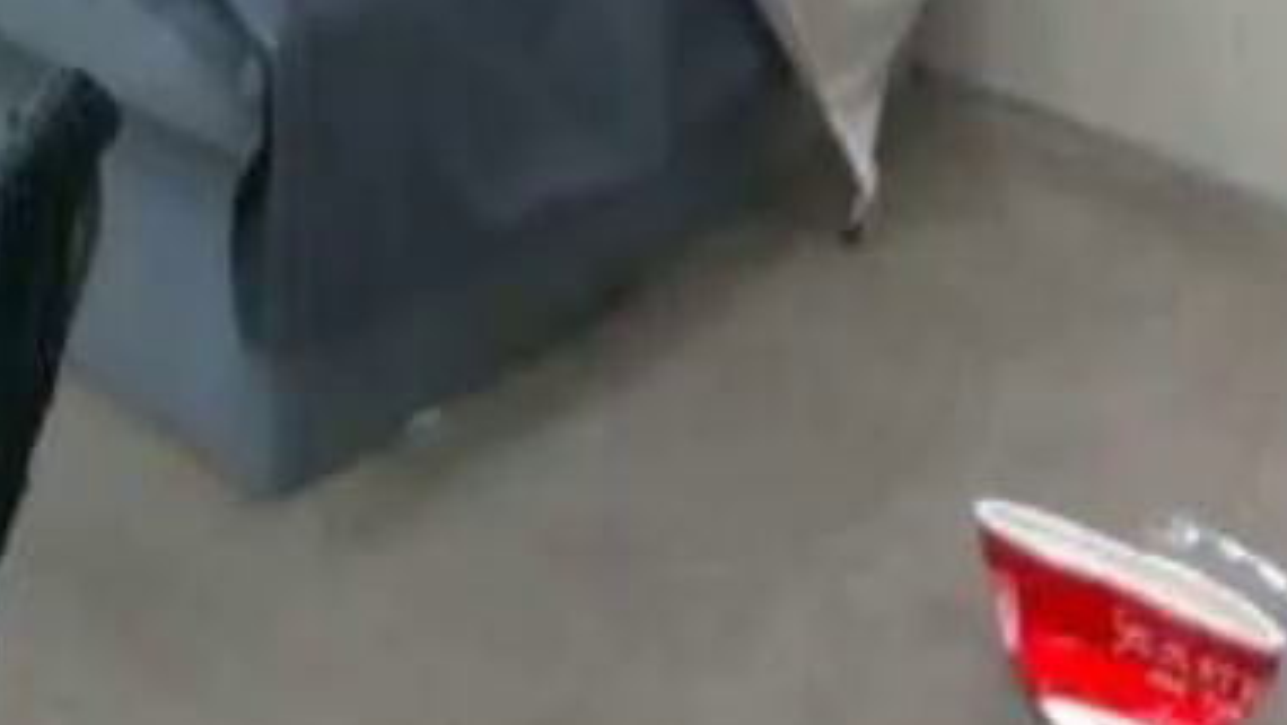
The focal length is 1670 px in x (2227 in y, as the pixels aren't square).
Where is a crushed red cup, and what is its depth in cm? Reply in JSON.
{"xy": [1143, 655], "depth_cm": 81.7}
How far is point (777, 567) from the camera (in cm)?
94.2
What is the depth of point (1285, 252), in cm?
127.3
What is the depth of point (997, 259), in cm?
124.2
